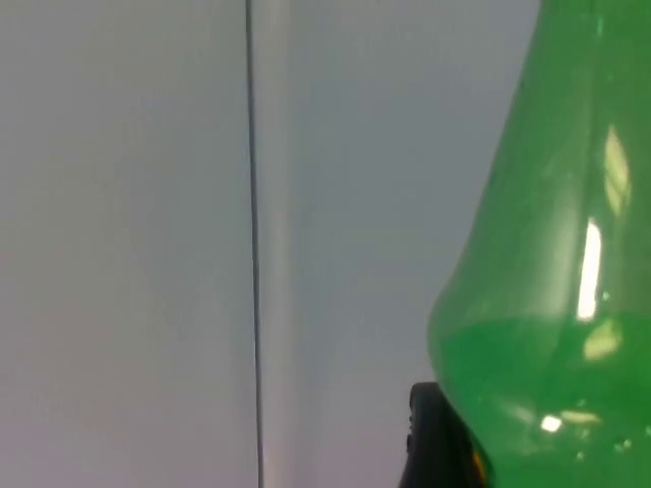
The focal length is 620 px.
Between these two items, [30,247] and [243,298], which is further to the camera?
[243,298]

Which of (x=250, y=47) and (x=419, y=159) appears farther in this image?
(x=419, y=159)

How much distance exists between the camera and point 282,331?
349 mm

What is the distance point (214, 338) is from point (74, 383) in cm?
7.0

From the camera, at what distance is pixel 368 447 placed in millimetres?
392

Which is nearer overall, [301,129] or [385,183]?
[301,129]

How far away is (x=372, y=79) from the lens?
1.117 ft

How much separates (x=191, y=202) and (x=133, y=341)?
2.95 inches

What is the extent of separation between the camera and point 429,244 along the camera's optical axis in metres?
0.379

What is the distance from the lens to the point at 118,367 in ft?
1.026

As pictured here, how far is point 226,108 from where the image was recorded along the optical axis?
312 mm

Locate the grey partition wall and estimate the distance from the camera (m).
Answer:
(123, 245), 0.303 m

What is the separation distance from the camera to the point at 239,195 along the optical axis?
1.061 feet

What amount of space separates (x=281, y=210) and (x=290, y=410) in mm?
117

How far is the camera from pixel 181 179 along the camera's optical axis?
309 millimetres

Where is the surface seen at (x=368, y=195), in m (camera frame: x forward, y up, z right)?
(0.354, 0.034, 0.022)

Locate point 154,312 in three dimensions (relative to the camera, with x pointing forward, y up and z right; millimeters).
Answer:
(315, -29, -88)

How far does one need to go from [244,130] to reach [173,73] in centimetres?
4.3
